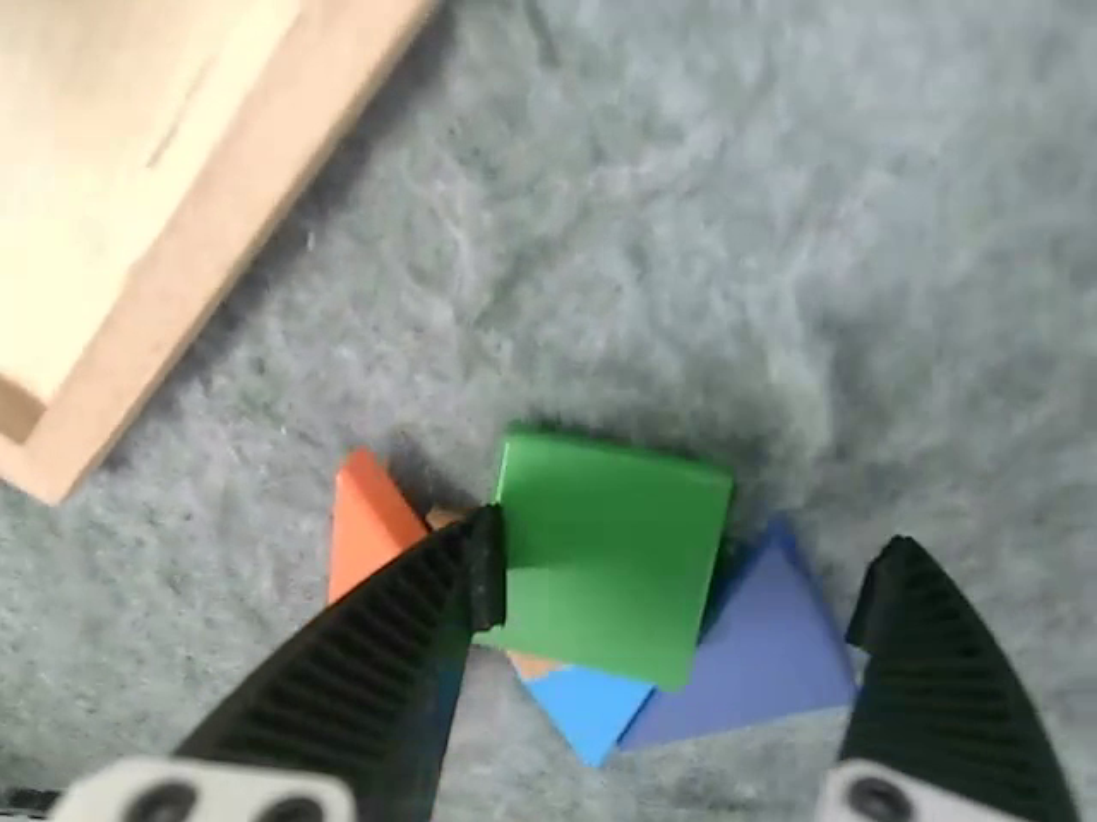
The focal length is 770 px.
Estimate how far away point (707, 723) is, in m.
0.14
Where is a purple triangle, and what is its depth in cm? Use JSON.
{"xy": [763, 661], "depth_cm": 13.3}
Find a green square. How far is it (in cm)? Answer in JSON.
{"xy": [611, 557], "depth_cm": 12.3}
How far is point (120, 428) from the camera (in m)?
0.12
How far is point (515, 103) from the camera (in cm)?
9.5
